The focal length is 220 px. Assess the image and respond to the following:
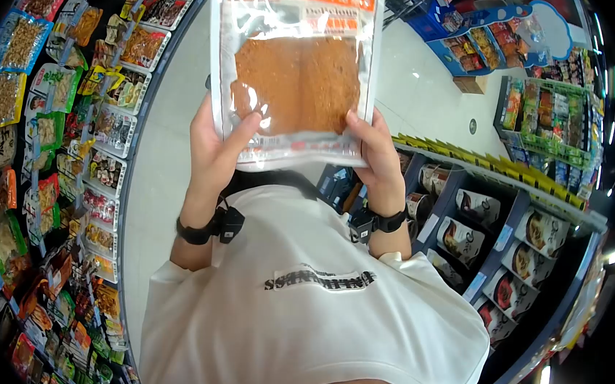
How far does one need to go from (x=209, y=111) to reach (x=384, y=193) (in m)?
0.255

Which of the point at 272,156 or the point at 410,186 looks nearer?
the point at 272,156

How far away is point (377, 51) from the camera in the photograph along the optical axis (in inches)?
8.82

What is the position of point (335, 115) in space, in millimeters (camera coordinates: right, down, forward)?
(34, -88, 249)

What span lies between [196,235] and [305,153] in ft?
0.639

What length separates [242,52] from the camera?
0.606 feet

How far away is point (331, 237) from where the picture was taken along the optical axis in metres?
0.316

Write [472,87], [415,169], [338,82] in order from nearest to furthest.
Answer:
[338,82] → [415,169] → [472,87]

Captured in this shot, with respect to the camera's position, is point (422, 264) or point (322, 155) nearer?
point (322, 155)

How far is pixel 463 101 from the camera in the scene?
1.831 metres

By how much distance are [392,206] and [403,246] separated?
0.369ft

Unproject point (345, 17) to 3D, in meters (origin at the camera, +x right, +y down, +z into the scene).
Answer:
(0.045, -0.194, 0.190)

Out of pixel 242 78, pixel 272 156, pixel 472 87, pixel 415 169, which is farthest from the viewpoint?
pixel 472 87

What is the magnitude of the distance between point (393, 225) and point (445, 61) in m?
2.128

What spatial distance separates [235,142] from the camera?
0.224 m

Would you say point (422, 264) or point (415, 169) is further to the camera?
point (415, 169)

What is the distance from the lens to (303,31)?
188 millimetres

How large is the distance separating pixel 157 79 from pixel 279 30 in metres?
1.209

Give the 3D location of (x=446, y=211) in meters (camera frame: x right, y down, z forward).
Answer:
(0.533, 0.076, 0.732)

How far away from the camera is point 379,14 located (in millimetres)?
195

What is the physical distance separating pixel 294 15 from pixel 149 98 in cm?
122.1

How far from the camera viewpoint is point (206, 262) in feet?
1.132

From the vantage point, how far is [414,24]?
1370 mm
